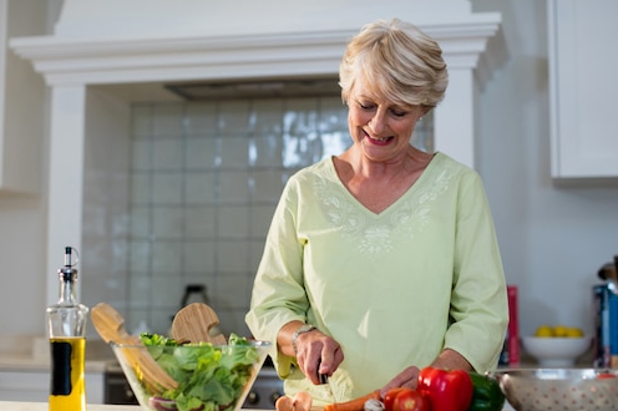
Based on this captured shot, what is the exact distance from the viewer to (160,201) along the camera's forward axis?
3959 millimetres

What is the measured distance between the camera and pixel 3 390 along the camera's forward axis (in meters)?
3.31

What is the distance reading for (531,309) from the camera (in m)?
3.58

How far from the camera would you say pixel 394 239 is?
6.52 feet

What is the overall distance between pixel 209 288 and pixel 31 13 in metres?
1.25

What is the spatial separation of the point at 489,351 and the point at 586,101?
1.56m

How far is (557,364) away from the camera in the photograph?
3227 mm

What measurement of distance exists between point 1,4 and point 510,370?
108 inches

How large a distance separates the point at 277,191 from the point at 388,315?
1899mm

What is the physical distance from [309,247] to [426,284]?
248mm

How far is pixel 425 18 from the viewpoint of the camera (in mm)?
3181

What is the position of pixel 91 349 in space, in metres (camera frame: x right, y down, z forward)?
(-0.75, 0.49, 3.52)

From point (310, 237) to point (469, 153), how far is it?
4.21 feet

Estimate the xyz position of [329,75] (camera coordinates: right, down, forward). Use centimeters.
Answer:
(7, -43, 341)

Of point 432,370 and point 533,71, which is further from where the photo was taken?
point 533,71

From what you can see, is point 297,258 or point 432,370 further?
point 297,258

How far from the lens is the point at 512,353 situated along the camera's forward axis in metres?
3.28

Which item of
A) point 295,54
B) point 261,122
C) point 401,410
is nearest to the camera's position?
point 401,410

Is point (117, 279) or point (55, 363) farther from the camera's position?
point (117, 279)

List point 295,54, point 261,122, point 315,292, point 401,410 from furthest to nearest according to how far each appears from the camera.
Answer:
1. point 261,122
2. point 295,54
3. point 315,292
4. point 401,410

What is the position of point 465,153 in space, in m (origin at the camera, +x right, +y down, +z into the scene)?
(0.49, -0.16, 3.21)

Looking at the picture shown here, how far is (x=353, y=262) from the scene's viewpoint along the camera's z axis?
78.4 inches

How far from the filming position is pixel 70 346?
1.57 meters
